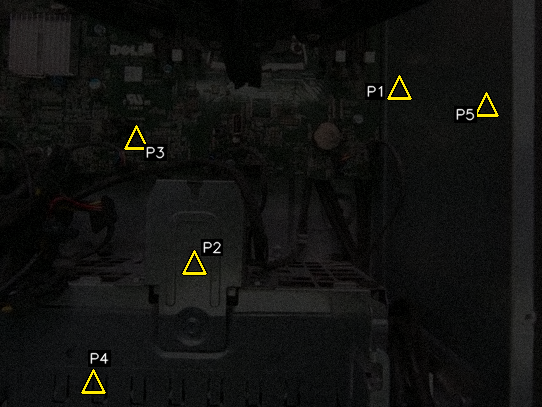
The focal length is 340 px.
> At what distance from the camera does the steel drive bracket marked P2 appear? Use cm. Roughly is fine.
17
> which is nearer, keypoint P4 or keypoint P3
keypoint P4
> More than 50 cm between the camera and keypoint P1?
no
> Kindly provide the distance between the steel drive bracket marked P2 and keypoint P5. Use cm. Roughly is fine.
15
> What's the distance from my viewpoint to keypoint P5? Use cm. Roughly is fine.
13
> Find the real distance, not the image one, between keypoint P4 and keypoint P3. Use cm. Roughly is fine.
16
